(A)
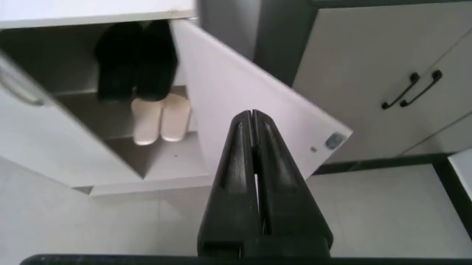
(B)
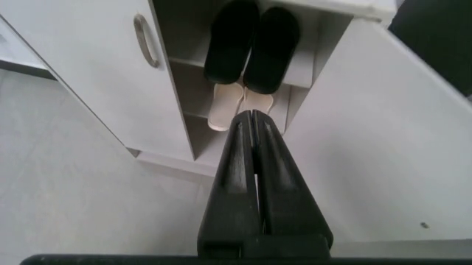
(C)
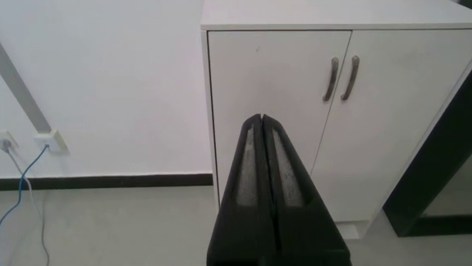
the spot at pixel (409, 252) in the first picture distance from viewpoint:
101.7cm
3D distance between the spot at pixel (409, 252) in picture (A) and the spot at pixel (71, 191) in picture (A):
154.7cm
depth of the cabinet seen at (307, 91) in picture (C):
44.8cm
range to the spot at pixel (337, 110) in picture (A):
58.5cm
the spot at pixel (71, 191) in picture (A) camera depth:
112.9cm
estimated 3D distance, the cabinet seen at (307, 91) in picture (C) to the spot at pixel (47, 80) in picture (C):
64.1cm
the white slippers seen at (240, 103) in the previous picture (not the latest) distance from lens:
73.3cm
